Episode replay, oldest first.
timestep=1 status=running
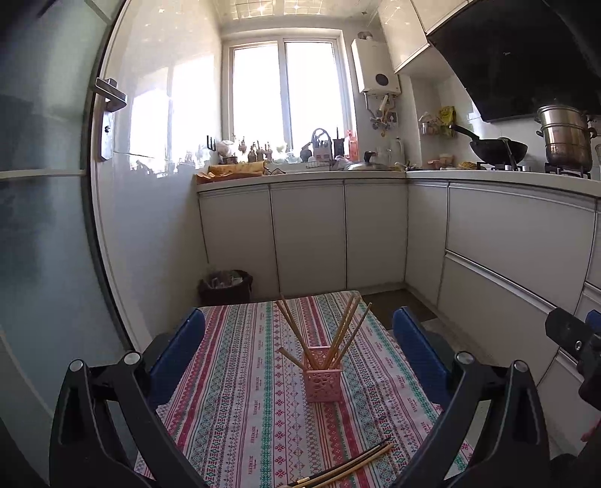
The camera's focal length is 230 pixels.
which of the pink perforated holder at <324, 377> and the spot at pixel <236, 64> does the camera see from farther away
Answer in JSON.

{"answer": "spot at pixel <236, 64>"}

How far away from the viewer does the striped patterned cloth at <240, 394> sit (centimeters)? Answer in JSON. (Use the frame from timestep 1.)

{"answer_cm": 41}

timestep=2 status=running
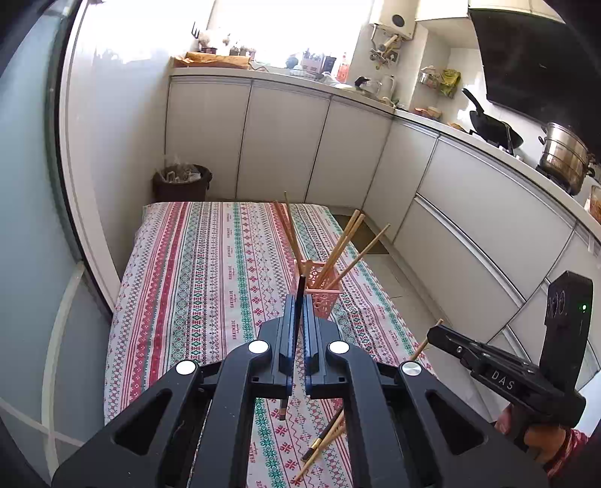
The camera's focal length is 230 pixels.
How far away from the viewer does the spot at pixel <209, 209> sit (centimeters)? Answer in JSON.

{"answer_cm": 64}

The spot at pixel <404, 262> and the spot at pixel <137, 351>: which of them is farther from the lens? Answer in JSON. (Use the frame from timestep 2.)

{"answer": "spot at pixel <404, 262>"}

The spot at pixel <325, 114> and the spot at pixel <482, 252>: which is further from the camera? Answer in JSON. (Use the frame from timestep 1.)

{"answer": "spot at pixel <325, 114>"}

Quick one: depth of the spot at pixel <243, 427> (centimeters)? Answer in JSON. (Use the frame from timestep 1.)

{"answer_cm": 32}

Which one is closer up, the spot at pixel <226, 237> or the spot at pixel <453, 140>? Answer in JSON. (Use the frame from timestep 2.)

{"answer": "spot at pixel <226, 237>"}

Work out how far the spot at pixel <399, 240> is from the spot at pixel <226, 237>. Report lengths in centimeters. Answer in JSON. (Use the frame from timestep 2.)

{"answer_cm": 90}

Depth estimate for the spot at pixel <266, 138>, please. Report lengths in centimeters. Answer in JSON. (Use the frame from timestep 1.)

{"answer_cm": 171}

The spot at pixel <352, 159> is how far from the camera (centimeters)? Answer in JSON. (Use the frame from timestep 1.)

{"answer_cm": 170}

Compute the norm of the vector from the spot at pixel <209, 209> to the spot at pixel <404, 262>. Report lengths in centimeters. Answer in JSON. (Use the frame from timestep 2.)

{"answer_cm": 96}

